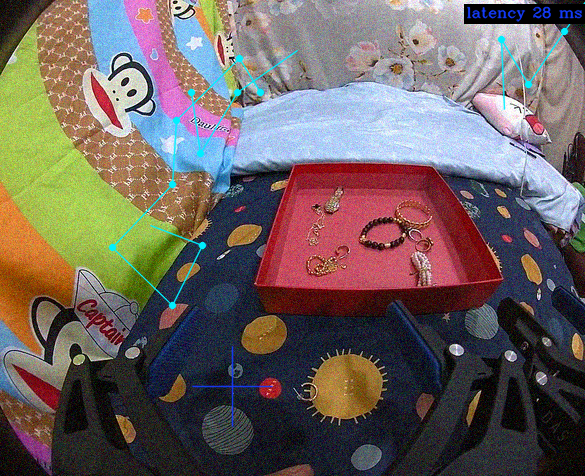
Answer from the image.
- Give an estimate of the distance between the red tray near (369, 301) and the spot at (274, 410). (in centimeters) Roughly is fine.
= 13
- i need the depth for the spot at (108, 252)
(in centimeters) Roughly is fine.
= 20
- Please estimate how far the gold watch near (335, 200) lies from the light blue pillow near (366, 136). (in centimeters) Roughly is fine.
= 26
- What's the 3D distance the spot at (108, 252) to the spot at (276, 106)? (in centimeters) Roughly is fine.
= 86
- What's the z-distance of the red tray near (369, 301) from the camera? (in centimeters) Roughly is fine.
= 18
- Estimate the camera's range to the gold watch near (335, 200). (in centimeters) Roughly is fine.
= 34
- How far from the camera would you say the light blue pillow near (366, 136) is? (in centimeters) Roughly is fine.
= 48
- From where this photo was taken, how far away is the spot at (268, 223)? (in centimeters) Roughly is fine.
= 33
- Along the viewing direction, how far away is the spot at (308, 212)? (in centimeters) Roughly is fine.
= 34
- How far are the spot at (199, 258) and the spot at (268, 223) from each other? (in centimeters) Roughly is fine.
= 11
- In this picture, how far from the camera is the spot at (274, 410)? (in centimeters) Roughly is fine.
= 15
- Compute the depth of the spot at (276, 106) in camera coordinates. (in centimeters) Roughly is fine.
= 83
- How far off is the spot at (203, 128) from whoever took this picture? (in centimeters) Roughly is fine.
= 49
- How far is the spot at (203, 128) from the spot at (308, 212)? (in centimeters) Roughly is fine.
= 38
